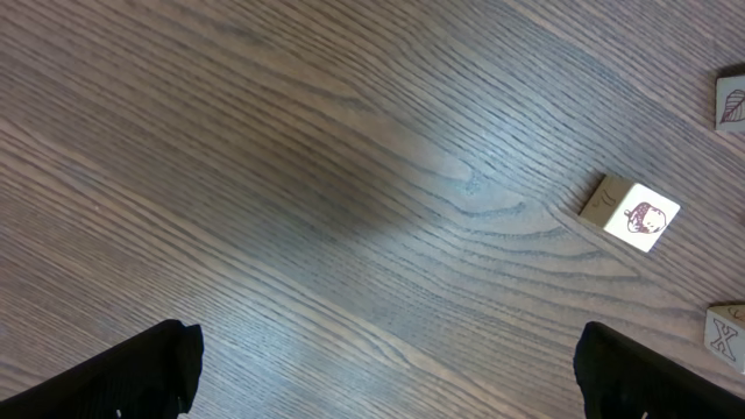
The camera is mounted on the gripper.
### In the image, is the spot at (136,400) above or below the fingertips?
Below

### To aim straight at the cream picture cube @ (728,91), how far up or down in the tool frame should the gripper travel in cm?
3.9 centimetres up

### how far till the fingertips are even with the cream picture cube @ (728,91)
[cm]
14.8 centimetres

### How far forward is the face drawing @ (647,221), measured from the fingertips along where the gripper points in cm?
11.2 centimetres

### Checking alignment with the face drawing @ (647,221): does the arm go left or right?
Right

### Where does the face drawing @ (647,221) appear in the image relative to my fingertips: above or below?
Above

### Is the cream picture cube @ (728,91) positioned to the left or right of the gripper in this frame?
Right

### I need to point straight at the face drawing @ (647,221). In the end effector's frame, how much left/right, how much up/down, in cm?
15.1 centimetres right / 2.4 centimetres down

